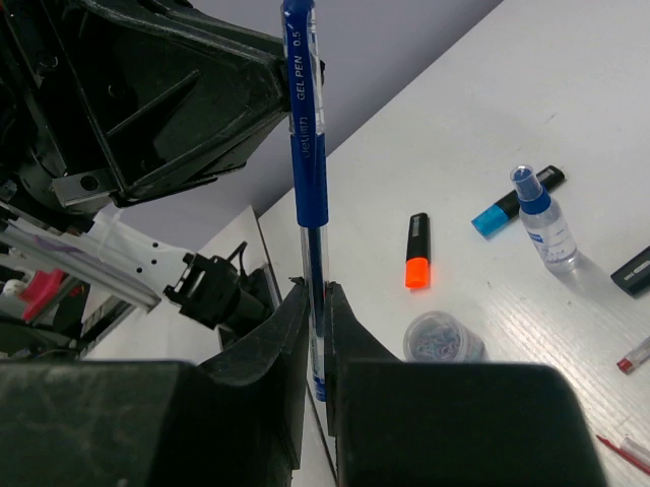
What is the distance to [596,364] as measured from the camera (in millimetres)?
316

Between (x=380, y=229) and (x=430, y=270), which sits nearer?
(x=430, y=270)

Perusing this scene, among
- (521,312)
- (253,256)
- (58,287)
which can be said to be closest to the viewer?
(521,312)

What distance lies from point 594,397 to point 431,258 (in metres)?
0.21

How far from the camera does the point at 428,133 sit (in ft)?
1.99

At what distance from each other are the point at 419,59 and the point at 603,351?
0.61m

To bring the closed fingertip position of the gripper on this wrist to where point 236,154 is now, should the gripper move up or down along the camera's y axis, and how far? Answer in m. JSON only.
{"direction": "up", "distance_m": 0.053}

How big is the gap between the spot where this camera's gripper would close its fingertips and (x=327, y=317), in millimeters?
42

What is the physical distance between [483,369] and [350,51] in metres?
0.76

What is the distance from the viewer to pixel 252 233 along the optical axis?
75.0 centimetres

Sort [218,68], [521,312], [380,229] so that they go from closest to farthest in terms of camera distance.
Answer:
[218,68] < [521,312] < [380,229]

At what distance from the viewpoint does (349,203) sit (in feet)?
2.06

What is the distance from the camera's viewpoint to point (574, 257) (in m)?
0.36

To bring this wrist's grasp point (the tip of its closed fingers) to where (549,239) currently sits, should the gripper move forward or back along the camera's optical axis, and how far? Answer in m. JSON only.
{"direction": "forward", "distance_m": 0.188}

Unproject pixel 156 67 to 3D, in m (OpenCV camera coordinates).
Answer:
(-0.061, -0.060, 0.136)

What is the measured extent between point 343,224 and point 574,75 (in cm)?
35.9

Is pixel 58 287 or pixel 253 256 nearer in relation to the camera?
pixel 253 256

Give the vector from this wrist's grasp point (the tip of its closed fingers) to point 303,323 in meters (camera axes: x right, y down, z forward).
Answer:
(-0.002, 0.003, -0.045)

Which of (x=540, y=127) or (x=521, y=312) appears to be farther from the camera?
(x=540, y=127)

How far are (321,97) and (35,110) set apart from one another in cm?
12.1

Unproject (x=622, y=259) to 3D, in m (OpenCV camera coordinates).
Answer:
(0.254, 0.016, 0.347)

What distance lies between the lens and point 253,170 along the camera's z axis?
777 mm

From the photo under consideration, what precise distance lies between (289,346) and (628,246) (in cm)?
37.8

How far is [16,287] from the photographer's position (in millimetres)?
1250

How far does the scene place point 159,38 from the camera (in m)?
0.13

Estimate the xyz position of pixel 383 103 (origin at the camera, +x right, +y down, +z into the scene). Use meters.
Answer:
(0.097, -0.268, 0.780)

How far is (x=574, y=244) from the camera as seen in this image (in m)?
0.36
